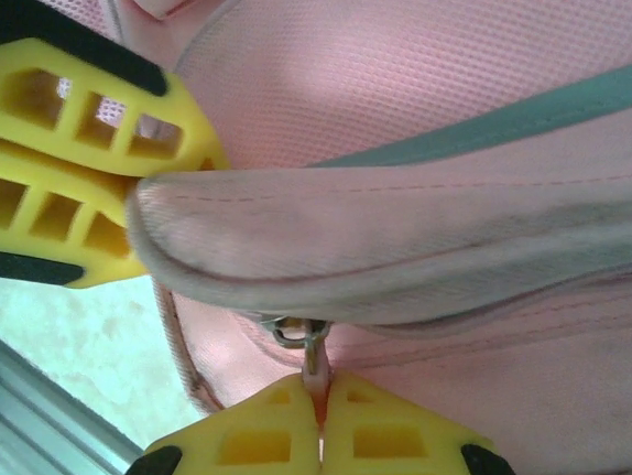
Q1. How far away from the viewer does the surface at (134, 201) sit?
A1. Depth: 9.3 cm.

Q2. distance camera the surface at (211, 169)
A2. I'd estimate 10.8 cm.

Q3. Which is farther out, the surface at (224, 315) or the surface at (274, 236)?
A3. The surface at (224, 315), I'd say.

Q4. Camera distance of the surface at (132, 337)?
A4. About 27.8 cm from the camera.

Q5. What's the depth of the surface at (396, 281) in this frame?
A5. Estimated at 7.7 cm.

